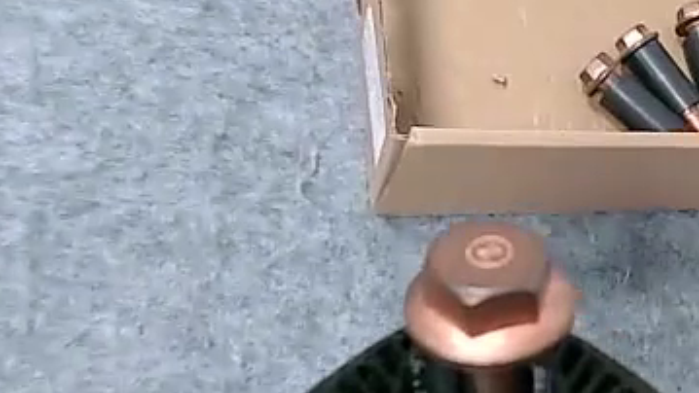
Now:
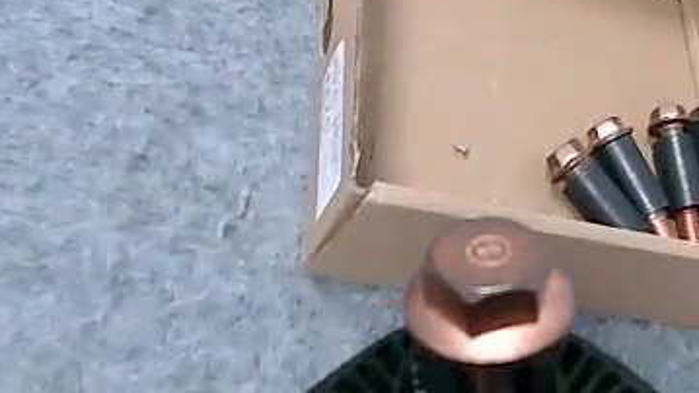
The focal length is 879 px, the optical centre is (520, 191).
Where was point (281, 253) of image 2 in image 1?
[353, 200]
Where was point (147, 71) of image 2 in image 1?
[214, 60]
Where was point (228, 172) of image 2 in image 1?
[297, 137]
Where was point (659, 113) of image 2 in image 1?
[683, 13]
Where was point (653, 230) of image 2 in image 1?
[688, 126]
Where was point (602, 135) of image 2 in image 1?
[629, 44]
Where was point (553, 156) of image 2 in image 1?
[585, 72]
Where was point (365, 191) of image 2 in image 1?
[405, 137]
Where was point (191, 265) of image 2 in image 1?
[279, 222]
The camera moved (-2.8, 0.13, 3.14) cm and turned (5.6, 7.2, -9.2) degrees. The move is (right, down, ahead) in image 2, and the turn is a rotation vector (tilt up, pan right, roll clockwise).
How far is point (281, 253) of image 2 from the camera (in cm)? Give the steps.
Match in image 1: (353, 200)
Lens distortion: small
Corrected for the turn = (353, 200) rotated by (-5.6, -7.2, 9.2) degrees = (228, 251)
Shift in x = 228 − 281 = -53 px
Pixels from centre = 228 − 520 = -292 px
Depth = (focal length × move right − pixels from centre × move ahead) ÷ shift = (879 × (-2.8) − (-292) × 3.14) ÷ (-53) = (-2461.2 − (-916.88)) ÷ (-53) = -1544.32 ÷ (-53) = 29.1 cm
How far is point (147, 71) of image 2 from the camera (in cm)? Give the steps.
Match in image 1: (214, 60)
Lens distortion: small
Corrected for the turn = (214, 60) rotated by (-5.6, -7.2, 9.2) degrees = (109, 84)
Shift in x = 109 − 147 = -38 px
Pixels from centre = 109 − 520 = -411 px
Depth = (focal length × move right − pixels from centre × move ahead) ÷ shift = (879 × (-2.8) − (-411) × 3.14) ÷ (-38) = (-2461.2 − (-1290.54)) ÷ (-38) = -1170.66 ÷ (-38) = 30.8 cm
